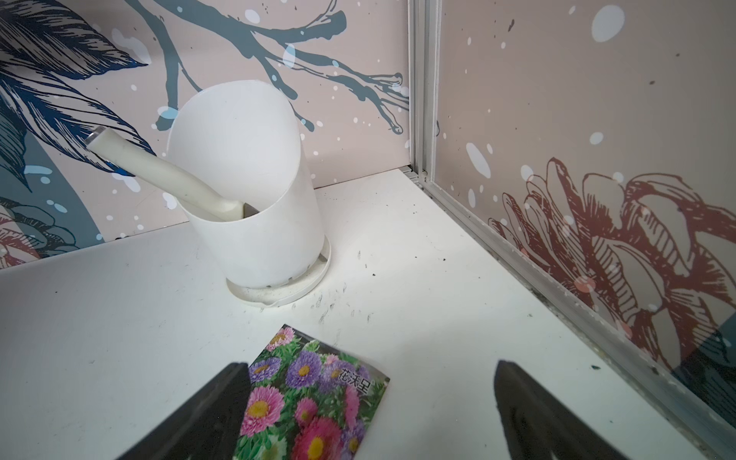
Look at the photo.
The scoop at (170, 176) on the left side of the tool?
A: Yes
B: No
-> A
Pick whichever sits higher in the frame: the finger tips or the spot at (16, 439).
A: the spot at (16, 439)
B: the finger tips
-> B
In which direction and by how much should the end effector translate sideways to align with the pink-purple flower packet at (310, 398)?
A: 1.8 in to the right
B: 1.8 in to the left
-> B
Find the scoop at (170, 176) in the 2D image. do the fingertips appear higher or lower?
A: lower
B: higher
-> A
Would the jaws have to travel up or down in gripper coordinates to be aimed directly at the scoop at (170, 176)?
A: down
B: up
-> B
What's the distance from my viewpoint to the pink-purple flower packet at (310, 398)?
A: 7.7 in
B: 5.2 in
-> A
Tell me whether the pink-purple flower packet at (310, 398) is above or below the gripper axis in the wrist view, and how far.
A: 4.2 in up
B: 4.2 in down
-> B
